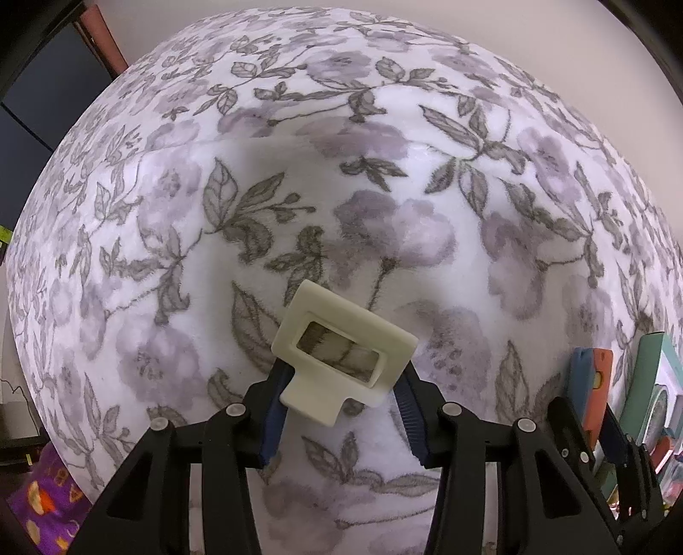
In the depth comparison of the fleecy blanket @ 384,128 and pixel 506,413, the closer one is pixel 506,413.
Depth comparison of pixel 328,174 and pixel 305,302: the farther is pixel 328,174.
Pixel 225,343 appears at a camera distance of 12.9 cm.
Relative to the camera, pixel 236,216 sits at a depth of 14.3 cm.
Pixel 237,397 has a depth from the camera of 12.4 cm.
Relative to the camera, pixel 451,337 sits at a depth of 12.6 cm.
